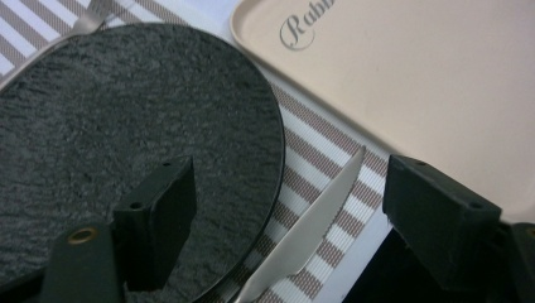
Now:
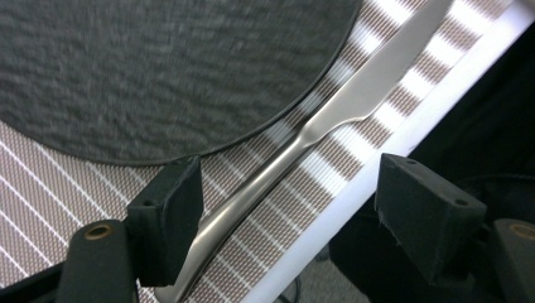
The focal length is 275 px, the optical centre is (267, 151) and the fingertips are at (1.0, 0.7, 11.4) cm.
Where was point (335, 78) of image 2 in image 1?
[271, 237]
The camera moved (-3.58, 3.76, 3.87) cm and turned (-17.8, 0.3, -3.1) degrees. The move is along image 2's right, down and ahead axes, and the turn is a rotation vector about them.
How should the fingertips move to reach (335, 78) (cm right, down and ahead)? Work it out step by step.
Same point in image 1: (271, 237)
Lens distortion: small
With the camera's turn undone = (271, 237) rotated by (17.8, -0.3, 3.1) degrees = (267, 149)
Parallax in y = 149 - 78 = 71 px
Pixels from centre = 149 - 151 = -2 px
Depth = (focal length × move down - pixels from centre × move ahead) / parallax = (275 × 3.76 - (-2) × 3.87) / 71 = (1034 - (-7.74)) / 71 = 1041.74 / 71 = 14.7 cm
Right of the camera = (x - centre x) × depth / focal length = (335 - 267) × 14.7 / 275 = 3.6 cm
Down from the camera = (y - centre y) × depth / focal length = (78 - 151) × 14.7 / 275 = -3.9 cm
From the fingertips = (right, down, depth) - fingertips = (3.6, -3.9, 14.7) - (1.0, 0.7, 11.4) = (2.6, -4.6, 3.3) cm
Would the fingertips close on that exact spot? no
